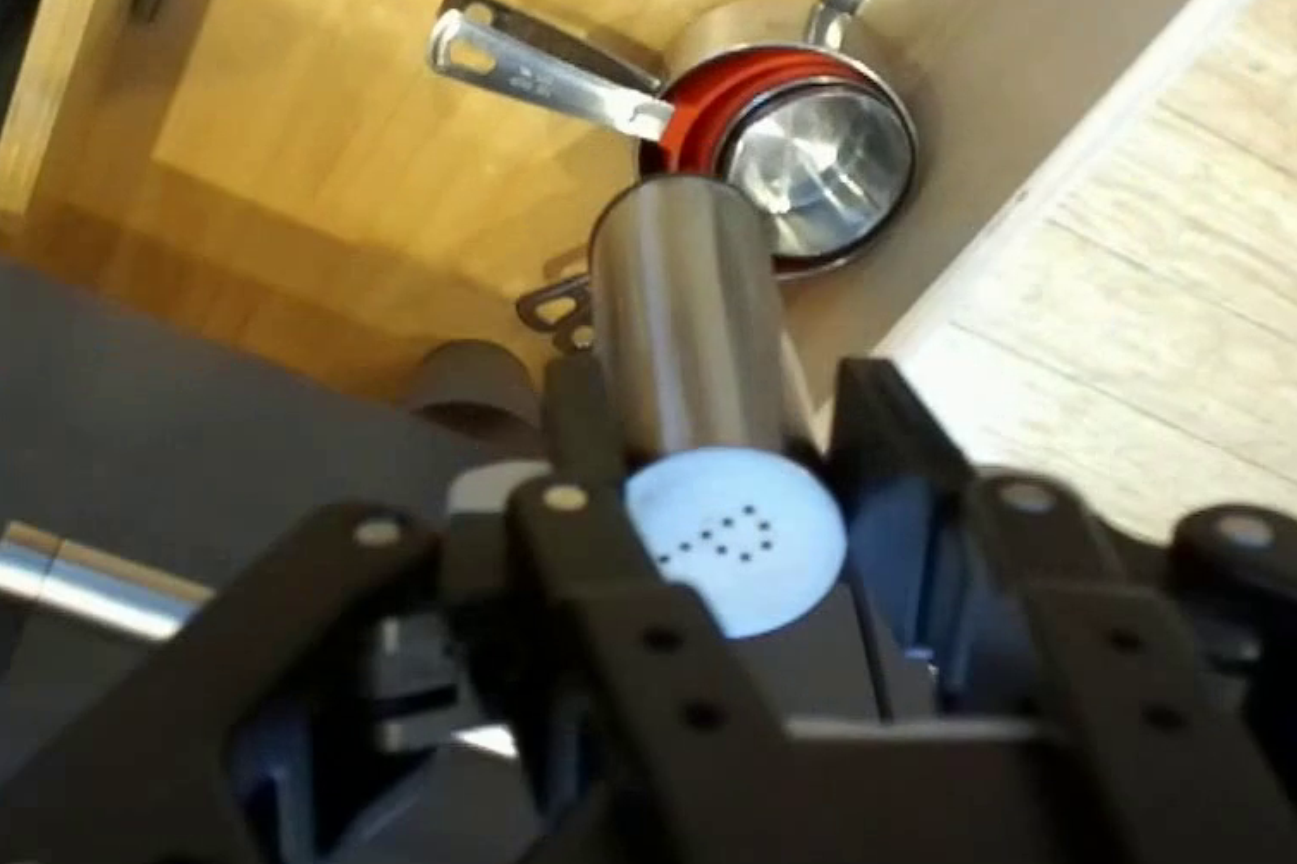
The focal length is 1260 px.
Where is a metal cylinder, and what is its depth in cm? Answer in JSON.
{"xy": [688, 303], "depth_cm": 17.5}
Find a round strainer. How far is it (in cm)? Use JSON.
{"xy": [733, 515], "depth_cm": 15.9}
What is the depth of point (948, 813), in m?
0.09
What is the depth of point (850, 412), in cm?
15.9
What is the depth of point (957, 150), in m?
0.37
